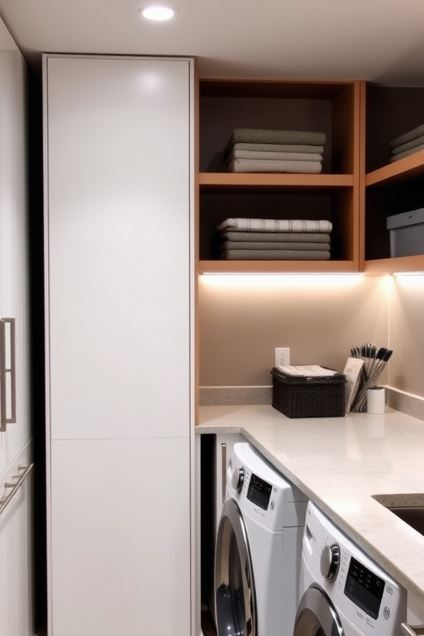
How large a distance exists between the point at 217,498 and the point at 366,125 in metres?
1.68

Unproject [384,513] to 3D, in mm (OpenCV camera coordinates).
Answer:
(395, 446, 1950)

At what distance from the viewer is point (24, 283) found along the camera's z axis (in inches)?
125

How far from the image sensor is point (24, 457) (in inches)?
123

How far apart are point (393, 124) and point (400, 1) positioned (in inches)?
45.7

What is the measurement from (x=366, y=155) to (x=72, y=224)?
1312 mm

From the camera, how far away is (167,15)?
2.71 m

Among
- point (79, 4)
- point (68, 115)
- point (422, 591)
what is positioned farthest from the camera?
point (68, 115)

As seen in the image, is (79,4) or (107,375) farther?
(107,375)

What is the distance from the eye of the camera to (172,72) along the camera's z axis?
3.22 m

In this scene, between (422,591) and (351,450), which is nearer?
(422,591)

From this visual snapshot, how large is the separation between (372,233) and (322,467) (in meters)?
1.54

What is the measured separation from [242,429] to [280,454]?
1.82 ft

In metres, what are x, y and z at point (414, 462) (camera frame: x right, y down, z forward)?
(0.60, 0.43, 2.54)

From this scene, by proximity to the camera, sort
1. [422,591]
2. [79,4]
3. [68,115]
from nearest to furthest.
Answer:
[422,591]
[79,4]
[68,115]

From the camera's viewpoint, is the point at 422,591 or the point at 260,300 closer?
the point at 422,591

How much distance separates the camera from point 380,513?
76.7 inches

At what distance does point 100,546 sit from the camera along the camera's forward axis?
10.7ft

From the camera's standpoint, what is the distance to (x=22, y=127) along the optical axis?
3.21 meters

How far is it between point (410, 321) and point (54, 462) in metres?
1.52

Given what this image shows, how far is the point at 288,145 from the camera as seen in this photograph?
11.1ft

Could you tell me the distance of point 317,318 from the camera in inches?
148

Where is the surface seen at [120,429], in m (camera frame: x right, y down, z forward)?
(-0.34, 0.42, 3.26)
